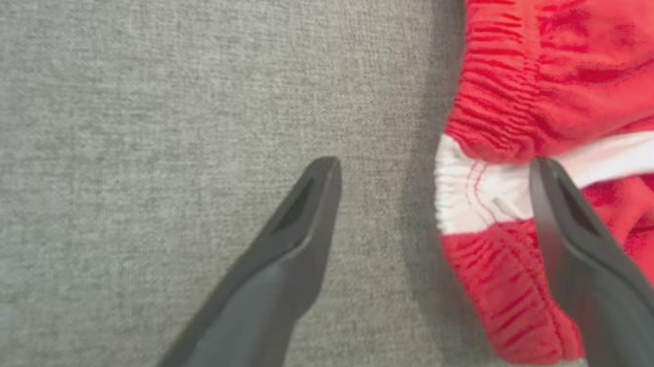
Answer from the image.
(1) Estimate the camera's range to the gathered waistband near (493, 6). Answer in centimeters.
Solution: approx. 11.8cm
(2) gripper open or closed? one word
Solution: Open
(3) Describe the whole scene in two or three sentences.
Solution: Two dark gripper fingers reach in from the bottom of the frame over a grey woven-looking surface. On the right lies a red garment with a white stripe and a gathered elastic edge, partly cut off by the frame. The right finger overlaps the garment, while the left finger is over bare grey surface.
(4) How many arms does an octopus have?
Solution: An octopus has eight arms.
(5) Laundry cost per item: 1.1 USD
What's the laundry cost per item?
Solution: 1.1 USD
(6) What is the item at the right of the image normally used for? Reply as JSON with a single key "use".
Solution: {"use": "wearing as clothing"}
(7) Range to pixel (258, 102) in centimeters?
Solution: approx. 12.1cm
